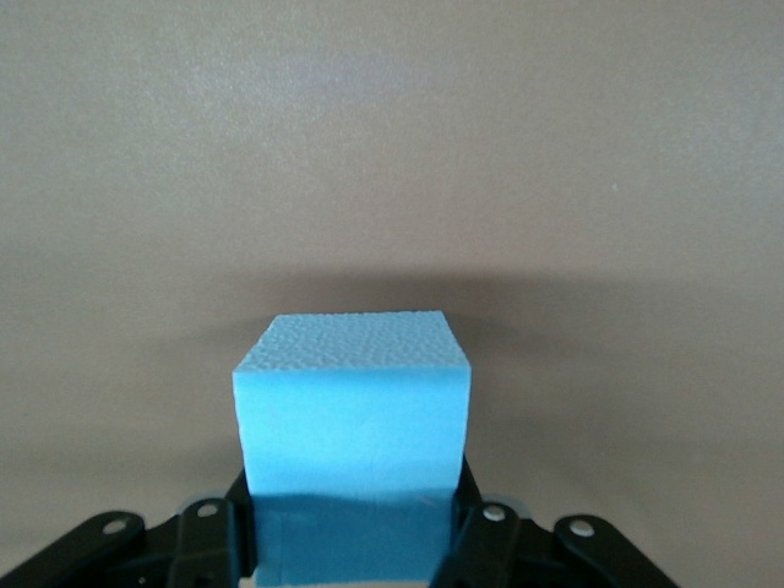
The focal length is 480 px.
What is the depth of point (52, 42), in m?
0.151
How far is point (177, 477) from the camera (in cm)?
18.1
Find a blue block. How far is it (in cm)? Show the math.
Position in the image: (352, 401)
Edge pixels: (243, 451), (463, 444)
Size in pixels = sqrt((463 - 243)^2 + (451 - 444)^2) = 220 px
Physical size: about 5.5 cm
Distance = focal length * physical size / size in pixels = 480 * 5.5 / 220 = 12.0 cm
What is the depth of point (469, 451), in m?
0.184
